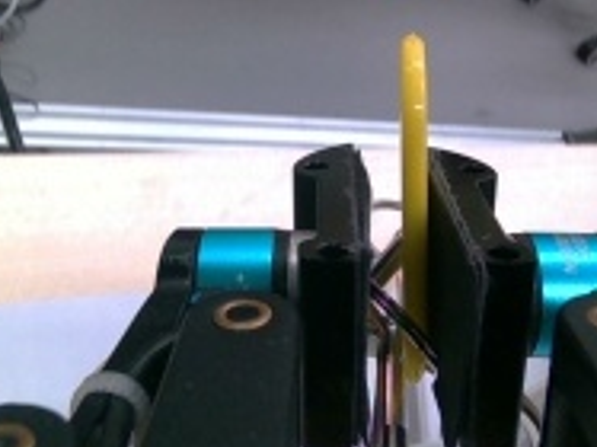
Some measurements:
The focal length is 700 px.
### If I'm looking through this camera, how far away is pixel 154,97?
119.3 centimetres

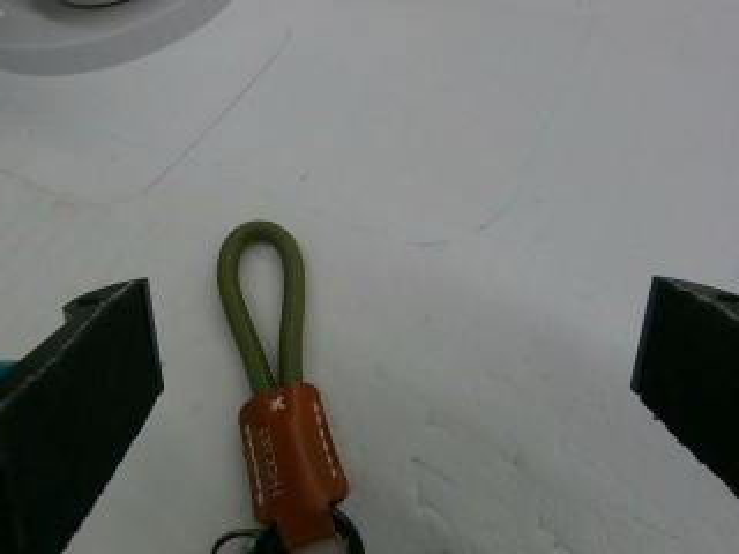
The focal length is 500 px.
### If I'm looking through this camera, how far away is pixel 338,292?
16.8 centimetres

